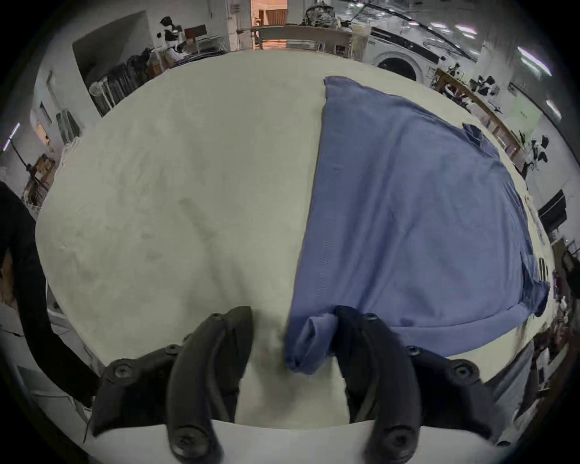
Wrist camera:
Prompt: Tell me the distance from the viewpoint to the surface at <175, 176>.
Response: 151 mm

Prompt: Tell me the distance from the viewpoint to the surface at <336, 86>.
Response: 254 mm

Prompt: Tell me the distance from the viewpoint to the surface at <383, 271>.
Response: 163 mm

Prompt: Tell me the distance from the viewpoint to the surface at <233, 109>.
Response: 198 mm

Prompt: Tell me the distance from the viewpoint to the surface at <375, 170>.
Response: 172 mm

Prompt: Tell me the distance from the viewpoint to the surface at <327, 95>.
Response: 229 mm

